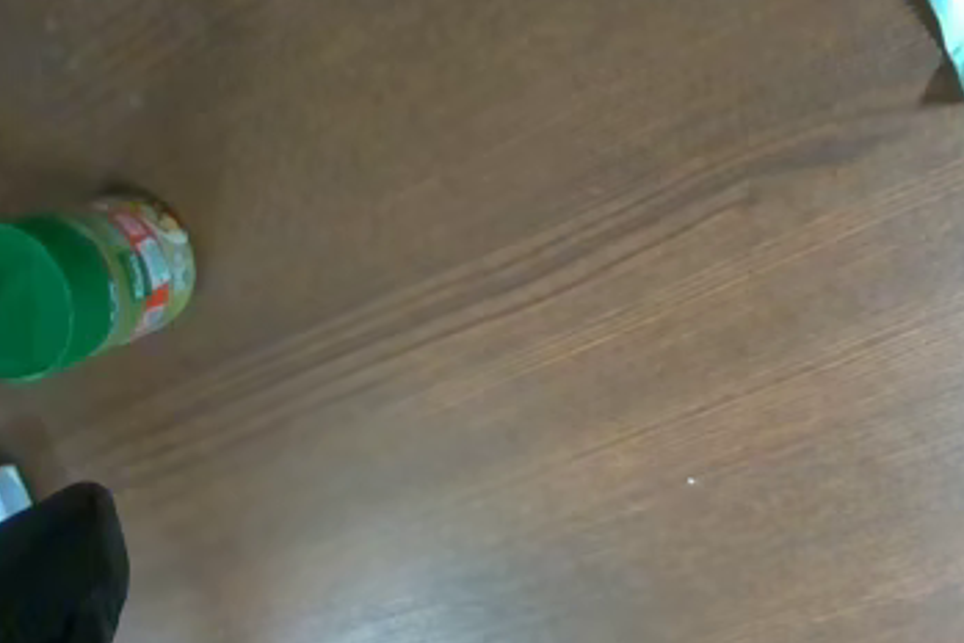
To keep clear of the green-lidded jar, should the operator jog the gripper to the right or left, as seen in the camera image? Right
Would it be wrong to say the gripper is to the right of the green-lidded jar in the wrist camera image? No
